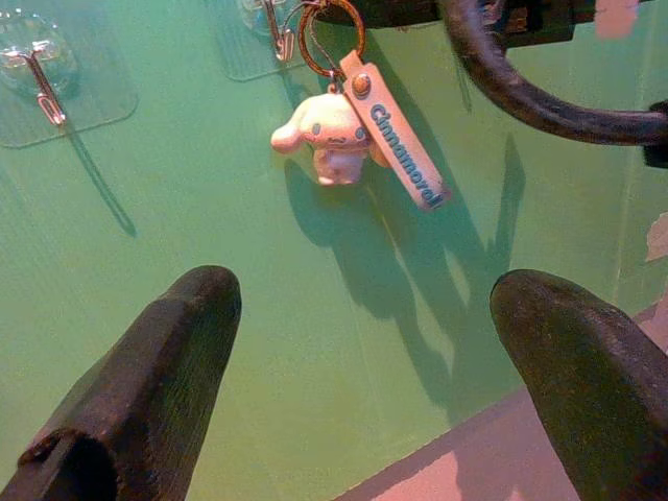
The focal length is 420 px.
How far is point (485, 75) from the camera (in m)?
0.070
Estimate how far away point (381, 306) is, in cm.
26.1
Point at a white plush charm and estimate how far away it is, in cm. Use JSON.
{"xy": [326, 120], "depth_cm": 17.1}
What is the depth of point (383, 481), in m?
0.345
